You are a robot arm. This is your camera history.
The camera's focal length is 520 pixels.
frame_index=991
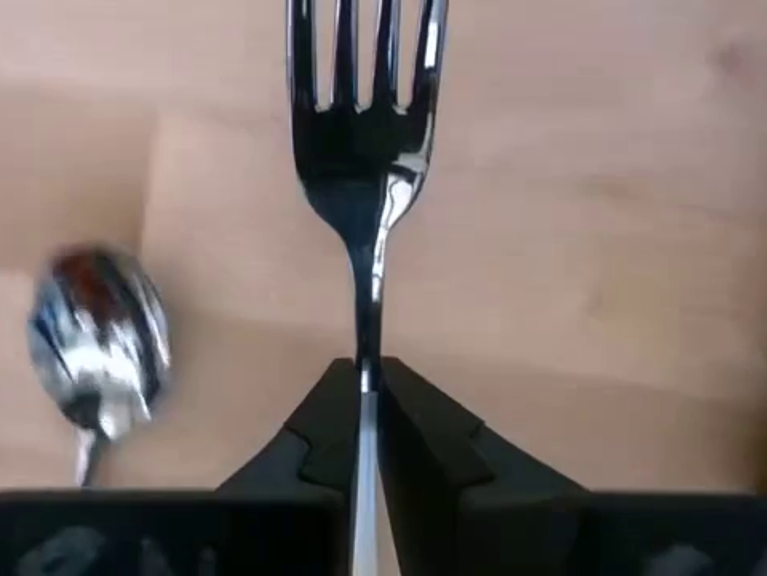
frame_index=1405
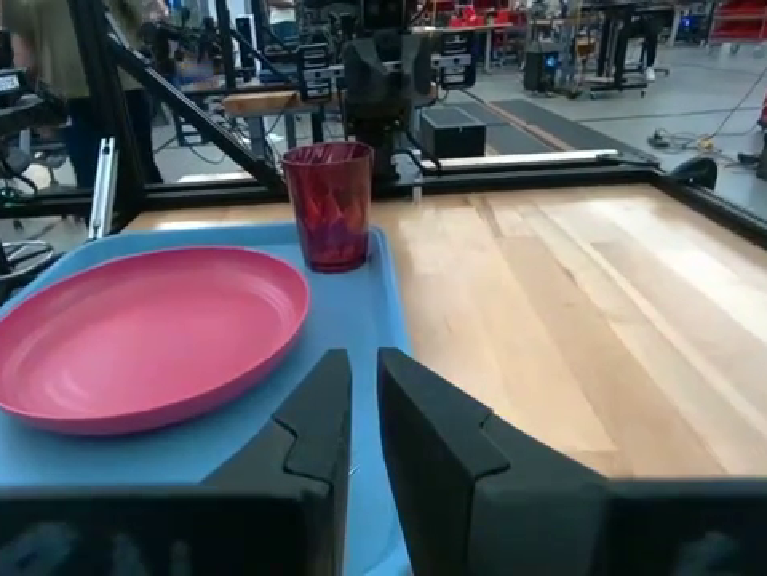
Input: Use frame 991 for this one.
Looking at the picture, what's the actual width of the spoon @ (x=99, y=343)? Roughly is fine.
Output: Close to 31 millimeters.
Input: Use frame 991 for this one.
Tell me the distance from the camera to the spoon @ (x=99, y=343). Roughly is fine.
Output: Its depth is about 114 millimeters.
